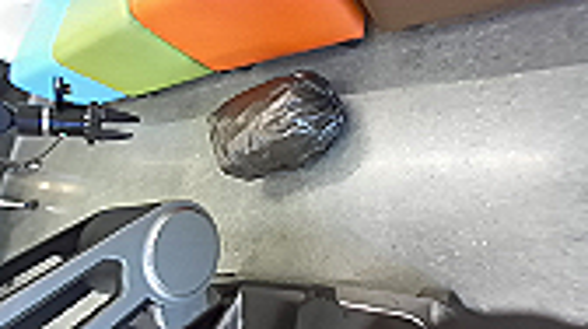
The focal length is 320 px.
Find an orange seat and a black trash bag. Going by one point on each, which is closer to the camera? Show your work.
Orange seat: pixel (232, 33), depth ≈ 90.0 cm
Black trash bag: pixel (278, 124), depth ≈ 76.0 cm
Comparison: 76.0 < 90.0
Closer to the camera: black trash bag
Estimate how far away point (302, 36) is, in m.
0.86
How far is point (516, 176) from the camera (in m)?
0.65
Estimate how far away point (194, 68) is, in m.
1.13
